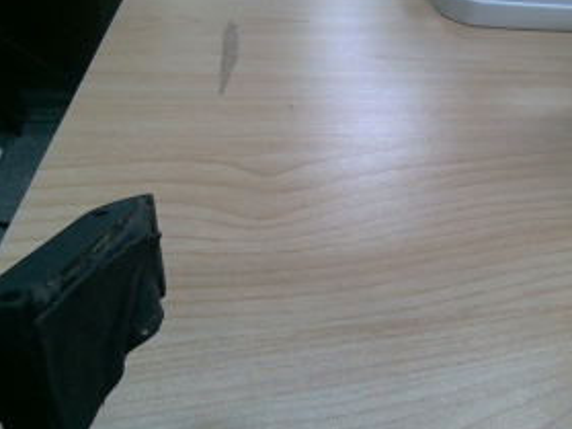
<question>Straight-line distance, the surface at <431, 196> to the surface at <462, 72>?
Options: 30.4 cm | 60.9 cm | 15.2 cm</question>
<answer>15.2 cm</answer>
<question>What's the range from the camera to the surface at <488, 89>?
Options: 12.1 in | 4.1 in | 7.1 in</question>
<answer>12.1 in</answer>
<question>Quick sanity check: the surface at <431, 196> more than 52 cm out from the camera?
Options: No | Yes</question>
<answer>No</answer>
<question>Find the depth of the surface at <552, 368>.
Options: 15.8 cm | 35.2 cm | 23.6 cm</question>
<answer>15.8 cm</answer>
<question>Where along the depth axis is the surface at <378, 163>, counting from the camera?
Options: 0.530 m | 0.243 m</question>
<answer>0.243 m</answer>
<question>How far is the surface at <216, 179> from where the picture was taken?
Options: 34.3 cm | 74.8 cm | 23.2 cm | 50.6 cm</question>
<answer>23.2 cm</answer>
